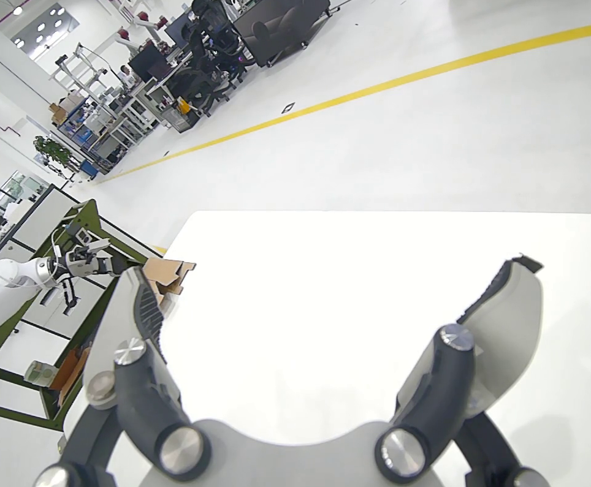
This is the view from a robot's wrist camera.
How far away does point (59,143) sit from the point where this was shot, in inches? Close to 139.0 in.
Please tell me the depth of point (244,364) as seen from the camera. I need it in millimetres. About 417 mm from the camera.
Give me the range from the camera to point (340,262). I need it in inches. Roughly 16.2 in from the viewpoint.
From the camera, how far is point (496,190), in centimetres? About 95.8 cm from the camera.
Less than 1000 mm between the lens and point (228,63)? no
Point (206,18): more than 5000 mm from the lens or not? no
